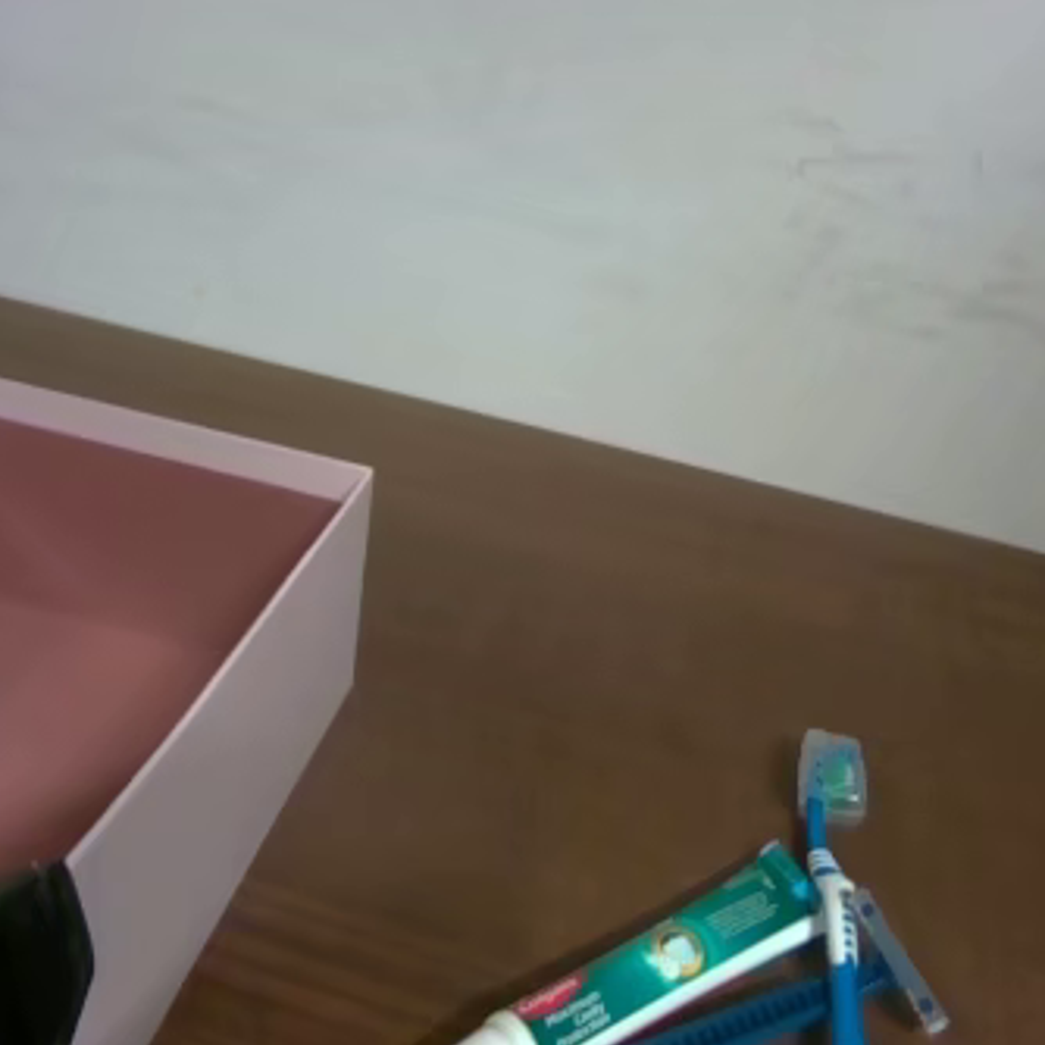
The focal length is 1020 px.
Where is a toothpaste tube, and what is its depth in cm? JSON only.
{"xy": [746, 921], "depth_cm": 30.7}
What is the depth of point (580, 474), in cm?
59.7
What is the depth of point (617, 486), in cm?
59.5
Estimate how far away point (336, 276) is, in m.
0.623
